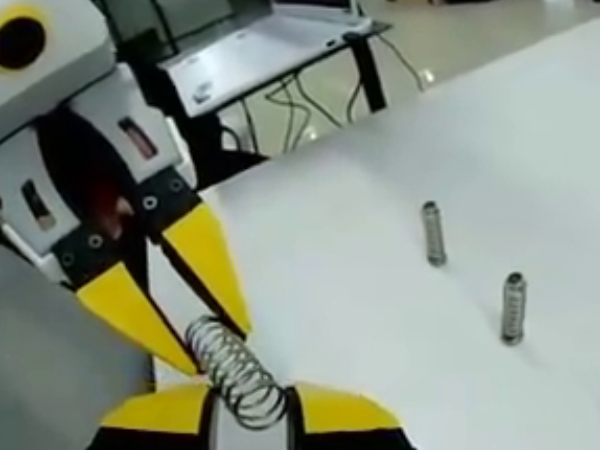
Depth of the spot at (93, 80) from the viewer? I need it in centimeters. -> 17.0 cm
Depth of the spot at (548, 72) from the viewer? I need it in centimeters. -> 59.5 cm
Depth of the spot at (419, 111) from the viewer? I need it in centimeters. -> 61.2 cm
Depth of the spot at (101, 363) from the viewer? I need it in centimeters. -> 34.0 cm
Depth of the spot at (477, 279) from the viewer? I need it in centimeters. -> 33.4 cm
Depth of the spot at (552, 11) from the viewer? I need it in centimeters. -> 328.2 cm
